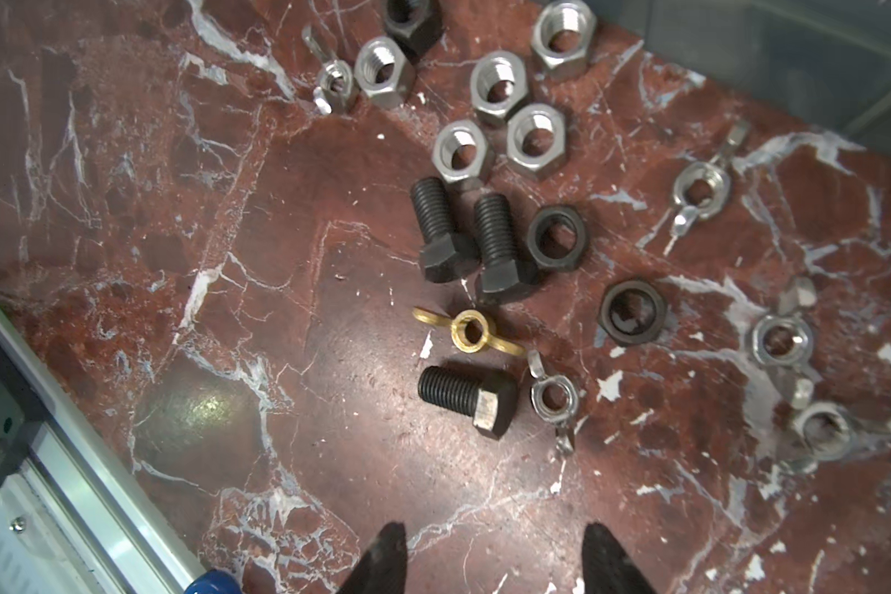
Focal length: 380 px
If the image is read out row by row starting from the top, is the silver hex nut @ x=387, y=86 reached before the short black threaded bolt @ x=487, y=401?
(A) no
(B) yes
B
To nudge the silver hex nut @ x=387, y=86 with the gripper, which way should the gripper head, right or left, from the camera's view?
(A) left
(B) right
A
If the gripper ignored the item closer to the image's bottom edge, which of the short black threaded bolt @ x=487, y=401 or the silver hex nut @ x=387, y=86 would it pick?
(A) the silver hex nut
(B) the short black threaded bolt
A
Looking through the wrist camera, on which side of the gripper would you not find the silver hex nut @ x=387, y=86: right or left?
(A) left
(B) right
B
